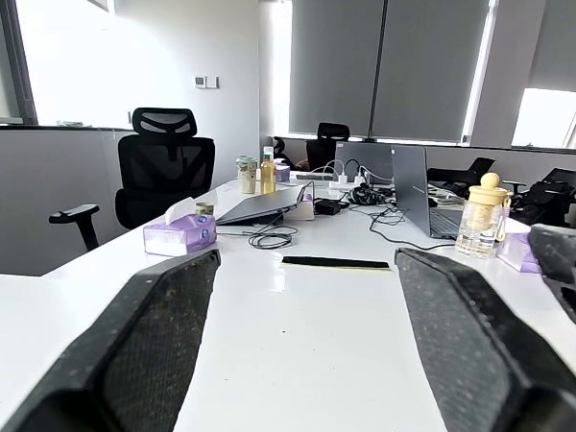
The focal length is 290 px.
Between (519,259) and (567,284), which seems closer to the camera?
(567,284)

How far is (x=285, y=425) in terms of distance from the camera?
0.245m

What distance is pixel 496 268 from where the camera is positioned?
23.36 inches

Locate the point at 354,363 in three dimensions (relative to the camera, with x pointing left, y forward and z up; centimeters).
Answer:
(-7.6, 32.0, -16.9)

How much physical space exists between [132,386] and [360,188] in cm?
108.0

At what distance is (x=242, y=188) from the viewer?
47.63 inches

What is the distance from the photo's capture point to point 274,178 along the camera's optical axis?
1174 millimetres

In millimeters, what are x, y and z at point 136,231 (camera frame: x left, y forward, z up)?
(365, 721, -40)

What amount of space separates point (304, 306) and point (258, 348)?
0.109 metres

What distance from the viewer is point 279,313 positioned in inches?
16.19

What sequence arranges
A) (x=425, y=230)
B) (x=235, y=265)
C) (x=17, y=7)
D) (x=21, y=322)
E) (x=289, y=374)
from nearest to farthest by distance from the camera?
(x=289, y=374) < (x=21, y=322) < (x=235, y=265) < (x=425, y=230) < (x=17, y=7)

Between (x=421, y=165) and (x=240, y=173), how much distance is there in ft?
2.282

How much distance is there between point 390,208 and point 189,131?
112.9 centimetres

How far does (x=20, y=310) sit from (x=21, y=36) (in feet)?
5.482

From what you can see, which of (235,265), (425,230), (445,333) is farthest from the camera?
(425,230)

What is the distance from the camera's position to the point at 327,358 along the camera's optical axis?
0.326 metres

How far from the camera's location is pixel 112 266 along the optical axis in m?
0.536

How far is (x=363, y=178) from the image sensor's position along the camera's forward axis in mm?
1354

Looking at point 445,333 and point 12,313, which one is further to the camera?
point 12,313

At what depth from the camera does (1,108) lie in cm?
139.5

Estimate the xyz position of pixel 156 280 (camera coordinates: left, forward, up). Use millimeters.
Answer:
(31, 68, -15)

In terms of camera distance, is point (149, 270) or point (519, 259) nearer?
point (149, 270)

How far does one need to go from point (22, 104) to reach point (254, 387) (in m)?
1.843
